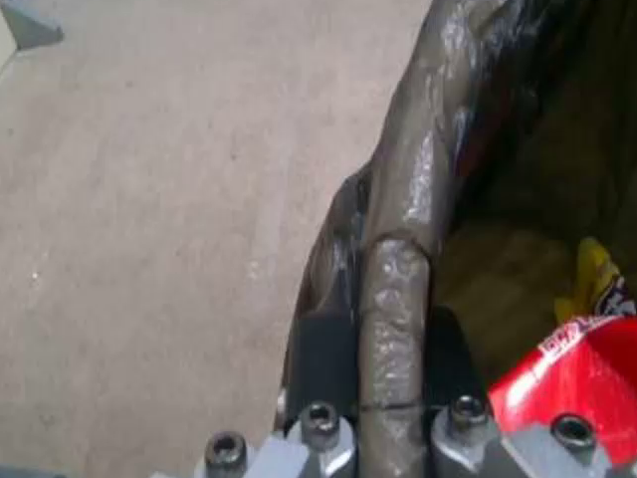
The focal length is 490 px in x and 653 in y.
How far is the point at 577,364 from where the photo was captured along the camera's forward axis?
0.615 feet

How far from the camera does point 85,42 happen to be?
147.1cm

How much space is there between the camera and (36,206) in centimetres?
102.4

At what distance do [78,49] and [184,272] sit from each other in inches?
35.48

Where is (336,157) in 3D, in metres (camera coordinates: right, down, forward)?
(0.037, -0.116, 0.949)

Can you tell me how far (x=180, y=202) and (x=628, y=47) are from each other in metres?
0.84

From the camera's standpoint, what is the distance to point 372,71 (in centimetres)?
111.1

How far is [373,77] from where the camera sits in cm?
109.3

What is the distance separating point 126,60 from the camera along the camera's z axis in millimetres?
1351

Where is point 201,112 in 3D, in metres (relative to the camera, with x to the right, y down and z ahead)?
(-0.264, -0.215, 1.127)

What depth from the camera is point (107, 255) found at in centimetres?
89.1

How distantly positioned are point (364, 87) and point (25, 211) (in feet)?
2.43

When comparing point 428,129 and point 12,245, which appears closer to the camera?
point 428,129

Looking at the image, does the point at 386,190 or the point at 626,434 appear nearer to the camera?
the point at 386,190

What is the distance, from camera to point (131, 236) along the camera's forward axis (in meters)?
0.91

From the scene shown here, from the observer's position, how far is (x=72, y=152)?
3.681 feet

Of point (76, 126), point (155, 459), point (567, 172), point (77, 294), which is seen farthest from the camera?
point (76, 126)

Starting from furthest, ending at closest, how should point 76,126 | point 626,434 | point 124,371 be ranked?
point 76,126, point 124,371, point 626,434

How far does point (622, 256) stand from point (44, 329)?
83.9 centimetres

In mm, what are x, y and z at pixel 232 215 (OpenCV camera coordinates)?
(-156, -31, 899)

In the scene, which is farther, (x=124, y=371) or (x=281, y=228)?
(x=281, y=228)

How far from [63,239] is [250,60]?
0.55m

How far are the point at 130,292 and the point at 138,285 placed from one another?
16 millimetres
